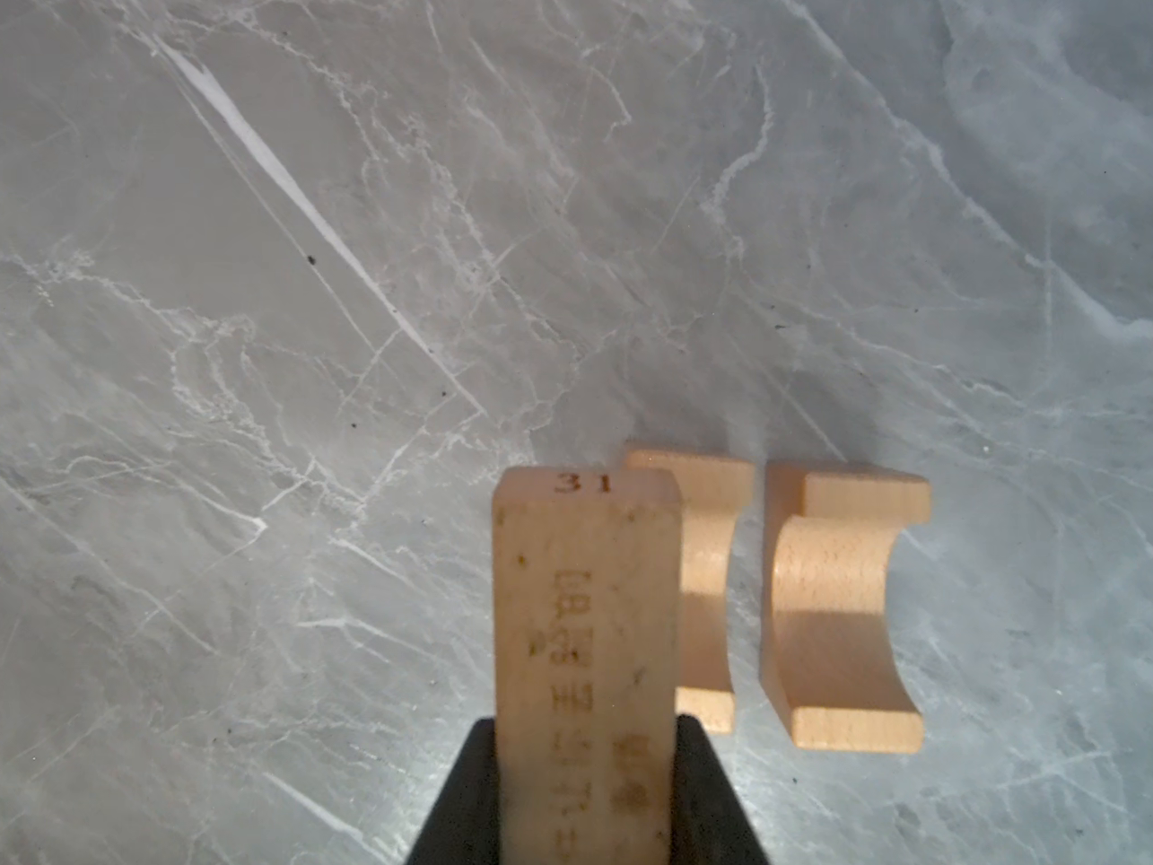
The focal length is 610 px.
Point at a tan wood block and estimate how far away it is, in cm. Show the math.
Location: (584, 529)
Opposite edges: (496, 711), (674, 713)
Size in the image = √((674 - 496)² + (713 - 711)²) = 178 px
Actual size ≈ 2.4 cm
Distance = focal length × actual size / size in the image = 610 × 2.4 / 178 = 8.2 cm
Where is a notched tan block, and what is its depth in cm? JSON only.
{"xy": [842, 511], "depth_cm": 13.8}
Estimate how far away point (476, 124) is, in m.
0.17
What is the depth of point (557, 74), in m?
0.17
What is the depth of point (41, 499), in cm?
17.4
